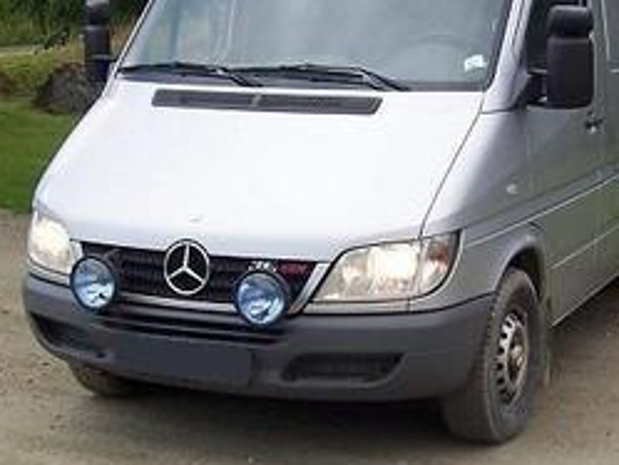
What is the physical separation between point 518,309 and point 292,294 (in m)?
1.25

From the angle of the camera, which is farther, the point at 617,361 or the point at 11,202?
the point at 11,202

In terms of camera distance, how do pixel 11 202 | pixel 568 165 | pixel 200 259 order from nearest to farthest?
1. pixel 200 259
2. pixel 568 165
3. pixel 11 202

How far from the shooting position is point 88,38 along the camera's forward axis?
7.74 meters

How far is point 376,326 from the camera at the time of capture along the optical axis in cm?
566

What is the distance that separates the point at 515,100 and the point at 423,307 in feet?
3.78

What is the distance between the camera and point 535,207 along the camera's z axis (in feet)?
21.2

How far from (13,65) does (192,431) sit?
22.5 meters

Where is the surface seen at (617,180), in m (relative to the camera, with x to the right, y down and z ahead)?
(1.71, -0.29, 7.78)

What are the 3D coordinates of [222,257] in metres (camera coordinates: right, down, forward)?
(-0.35, 0.10, 5.70)

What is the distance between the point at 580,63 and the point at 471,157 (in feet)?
2.39

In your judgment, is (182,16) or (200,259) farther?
(182,16)

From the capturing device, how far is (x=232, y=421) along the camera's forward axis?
6.64 meters

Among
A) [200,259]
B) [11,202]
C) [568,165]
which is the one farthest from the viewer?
[11,202]

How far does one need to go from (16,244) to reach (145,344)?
5934 mm

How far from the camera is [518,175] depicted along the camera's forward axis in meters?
6.23

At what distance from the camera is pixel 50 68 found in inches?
1058

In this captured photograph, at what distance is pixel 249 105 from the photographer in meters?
6.32

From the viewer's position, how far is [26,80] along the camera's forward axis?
27.1 m

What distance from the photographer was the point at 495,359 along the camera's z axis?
20.1ft

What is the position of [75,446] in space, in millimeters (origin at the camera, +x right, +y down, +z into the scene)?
(-1026, 940, 6386)

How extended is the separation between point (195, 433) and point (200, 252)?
1128 millimetres

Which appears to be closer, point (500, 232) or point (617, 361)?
point (500, 232)
